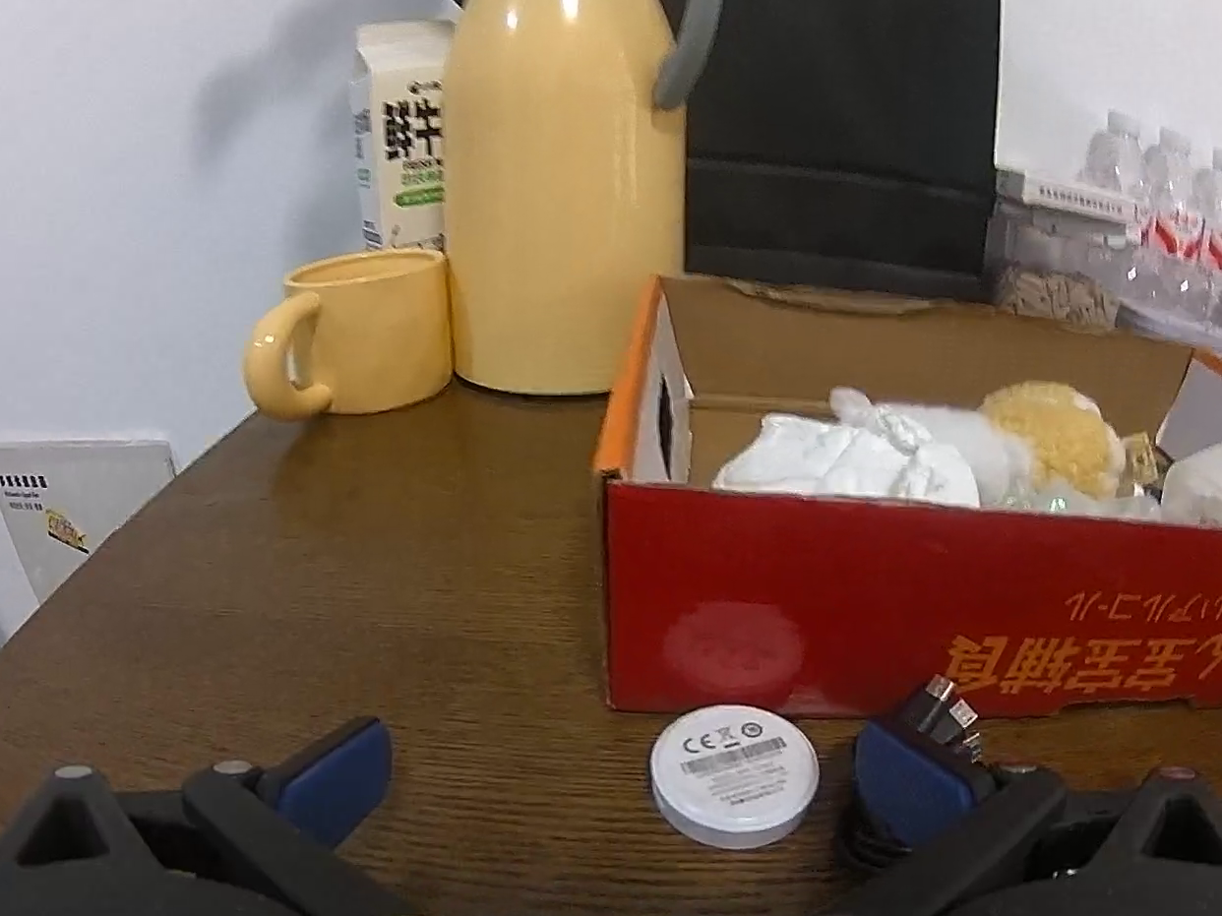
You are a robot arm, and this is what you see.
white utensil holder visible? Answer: no
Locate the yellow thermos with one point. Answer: 567,160
